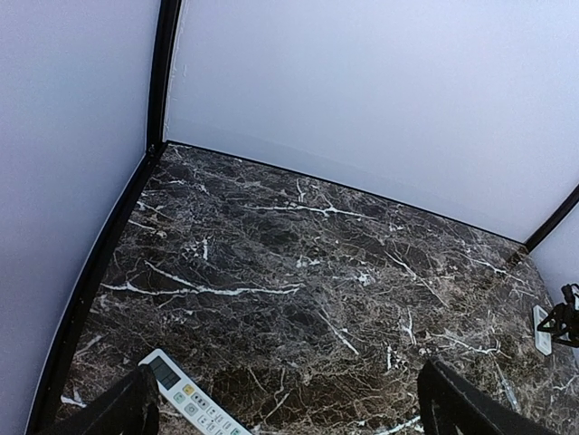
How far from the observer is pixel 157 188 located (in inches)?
19.92

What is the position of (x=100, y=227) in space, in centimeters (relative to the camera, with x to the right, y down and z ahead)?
(-29.1, 1.5, 44.1)

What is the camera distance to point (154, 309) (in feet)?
1.191

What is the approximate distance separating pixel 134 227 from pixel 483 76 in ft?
2.352

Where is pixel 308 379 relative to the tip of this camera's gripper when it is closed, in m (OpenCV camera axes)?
(0.031, 0.150, 0.267)

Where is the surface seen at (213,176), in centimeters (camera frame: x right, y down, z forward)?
(-12.8, -8.0, 57.2)

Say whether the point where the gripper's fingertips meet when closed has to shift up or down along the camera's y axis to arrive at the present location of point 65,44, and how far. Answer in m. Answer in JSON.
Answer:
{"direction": "up", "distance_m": 0.220}

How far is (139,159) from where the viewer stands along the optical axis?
0.576 meters

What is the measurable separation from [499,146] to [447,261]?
1.042ft

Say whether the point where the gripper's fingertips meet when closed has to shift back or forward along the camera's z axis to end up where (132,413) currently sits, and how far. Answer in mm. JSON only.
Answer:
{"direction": "back", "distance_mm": 19}

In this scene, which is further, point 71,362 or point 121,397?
point 71,362

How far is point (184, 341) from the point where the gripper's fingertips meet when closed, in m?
0.298

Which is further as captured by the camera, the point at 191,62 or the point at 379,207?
the point at 379,207

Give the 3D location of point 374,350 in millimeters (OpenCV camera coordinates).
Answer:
(137, 193, 416)

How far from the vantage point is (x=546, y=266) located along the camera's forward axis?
2.535 ft

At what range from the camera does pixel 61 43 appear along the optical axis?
0.682ft

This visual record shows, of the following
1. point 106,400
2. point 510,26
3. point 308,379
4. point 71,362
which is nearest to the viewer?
point 106,400

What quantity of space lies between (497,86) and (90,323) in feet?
2.739

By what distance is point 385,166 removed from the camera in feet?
2.216

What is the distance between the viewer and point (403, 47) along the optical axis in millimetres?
487

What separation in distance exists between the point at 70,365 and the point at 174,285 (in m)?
0.177

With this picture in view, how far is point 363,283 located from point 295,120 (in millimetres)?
341

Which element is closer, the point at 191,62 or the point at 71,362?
the point at 71,362

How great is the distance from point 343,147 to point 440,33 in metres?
0.316

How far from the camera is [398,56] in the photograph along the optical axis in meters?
0.500

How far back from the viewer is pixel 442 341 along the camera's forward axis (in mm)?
459

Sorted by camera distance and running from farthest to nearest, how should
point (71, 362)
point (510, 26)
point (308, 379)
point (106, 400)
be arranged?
point (510, 26), point (308, 379), point (71, 362), point (106, 400)
